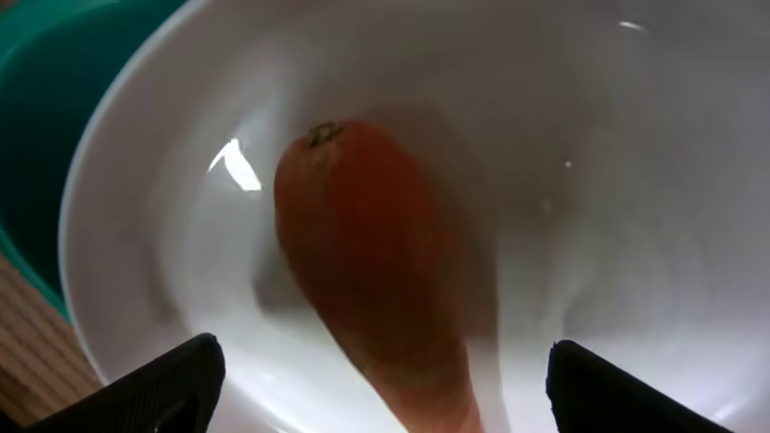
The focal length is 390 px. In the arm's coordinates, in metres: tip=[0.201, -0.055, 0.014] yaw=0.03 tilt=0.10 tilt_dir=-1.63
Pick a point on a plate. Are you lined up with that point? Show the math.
Plate: at (626, 181)
Going straight down, the gripper lands at: (382, 347)
Error right in the image ≈ 0.055 m
Error up in the image ≈ 0.040 m
Image right, in the arm's axes = (cos(yaw), sin(yaw)) = (cos(0.03), sin(0.03)) = (1.000, 0.030)
Image up, in the arm's axes = (-sin(yaw), cos(yaw)) = (-0.030, 1.000)
Move = error right × image right + error up × image up = 0.055 × (1.000, 0.030) + 0.040 × (-0.030, 1.000) = (0.054, 0.042) m
Target = tip + move = (0.201, -0.055) + (0.054, 0.042) = (0.255, -0.013) m
Distance to move = √(0.054² + 0.042²) = 0.068 m
Lined up (within 0.02 m)? 0.068 ≥ 0.02, so no
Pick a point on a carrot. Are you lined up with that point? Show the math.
Carrot: at (374, 277)
Going straight down, the gripper lands at: (382, 347)
Error right in the image ≈ -0.002 m
Error up in the image ≈ 0.020 m
Image right, in the arm's axes = (cos(yaw), sin(yaw)) = (cos(0.03), sin(0.03)) = (1.000, 0.030)
Image up, in the arm's axes = (-sin(yaw), cos(yaw)) = (-0.030, 1.000)
Move = error right × image right + error up × image up = -0.002 × (1.000, 0.030) + 0.020 × (-0.030, 1.000) = (-0.003, 0.020) m
Target = tip + move = (0.201, -0.055) + (-0.003, 0.020) = (0.198, -0.035) m
Distance to move = √((-0.003)² + 0.020²) = 0.02022 m
Lined up (within 0.02 m)? 0.02022 ≥ 0.02, so no
